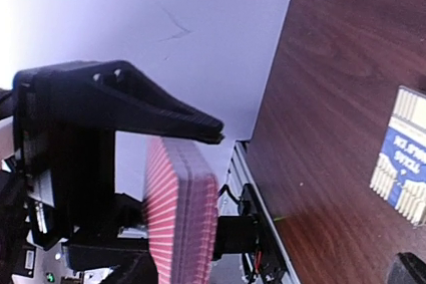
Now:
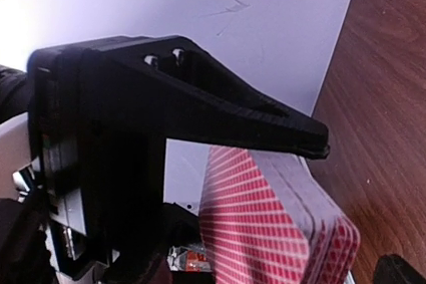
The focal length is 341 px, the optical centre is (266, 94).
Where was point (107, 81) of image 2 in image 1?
[68, 88]
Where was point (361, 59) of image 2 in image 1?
[292, 76]
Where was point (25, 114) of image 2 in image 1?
[11, 117]
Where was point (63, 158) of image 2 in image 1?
[38, 147]
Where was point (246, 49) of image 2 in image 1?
[191, 72]
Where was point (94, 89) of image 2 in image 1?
[60, 94]
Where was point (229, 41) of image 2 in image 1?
[175, 65]
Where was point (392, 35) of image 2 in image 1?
[316, 53]
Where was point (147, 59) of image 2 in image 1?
[95, 77]
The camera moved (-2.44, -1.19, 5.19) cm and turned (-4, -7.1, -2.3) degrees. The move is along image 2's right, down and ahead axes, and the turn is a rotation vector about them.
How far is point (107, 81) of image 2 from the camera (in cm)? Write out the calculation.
Match in image 1: (68, 88)
Lens distortion: too large to triangulate
Estimated depth ≈ 9.4 cm
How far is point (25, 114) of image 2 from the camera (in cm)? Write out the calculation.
Match in image 1: (11, 117)
Lens distortion: too large to triangulate
Estimated depth ≈ 10.4 cm
